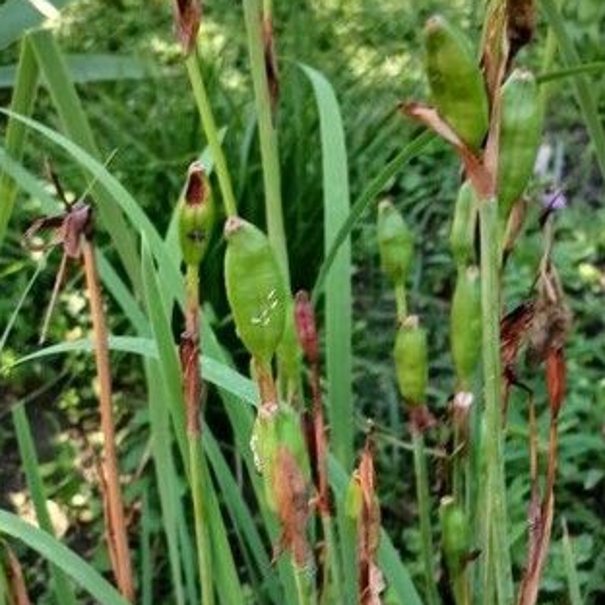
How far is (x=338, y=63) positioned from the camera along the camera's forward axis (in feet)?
8.13

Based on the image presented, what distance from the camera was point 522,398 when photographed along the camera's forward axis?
204cm

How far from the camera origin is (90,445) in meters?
2.15

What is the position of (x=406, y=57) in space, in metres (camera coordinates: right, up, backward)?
(0.18, 0.43, -2.81)

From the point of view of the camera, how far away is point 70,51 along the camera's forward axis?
2867mm

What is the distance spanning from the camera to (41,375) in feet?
7.35

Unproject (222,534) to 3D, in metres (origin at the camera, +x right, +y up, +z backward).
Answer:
(-0.04, -0.12, -0.80)

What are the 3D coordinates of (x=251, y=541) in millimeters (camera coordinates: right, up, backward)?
(-33, -155, -1024)

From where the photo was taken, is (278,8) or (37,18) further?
(278,8)

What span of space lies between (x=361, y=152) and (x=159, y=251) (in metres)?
1.31

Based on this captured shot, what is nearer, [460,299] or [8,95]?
[460,299]

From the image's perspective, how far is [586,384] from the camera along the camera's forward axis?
213cm

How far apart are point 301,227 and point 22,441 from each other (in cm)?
98

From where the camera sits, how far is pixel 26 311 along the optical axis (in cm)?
227

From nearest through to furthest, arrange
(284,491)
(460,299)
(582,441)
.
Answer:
(284,491) < (460,299) < (582,441)

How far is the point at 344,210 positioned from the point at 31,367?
125 centimetres

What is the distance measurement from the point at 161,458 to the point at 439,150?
5.08 feet

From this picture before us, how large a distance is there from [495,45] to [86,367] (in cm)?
165

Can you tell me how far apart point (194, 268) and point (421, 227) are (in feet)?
5.48

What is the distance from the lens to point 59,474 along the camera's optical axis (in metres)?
2.13

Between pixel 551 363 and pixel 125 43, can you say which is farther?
pixel 125 43

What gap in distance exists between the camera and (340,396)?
98cm

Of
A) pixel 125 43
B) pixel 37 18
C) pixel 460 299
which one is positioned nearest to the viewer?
pixel 460 299
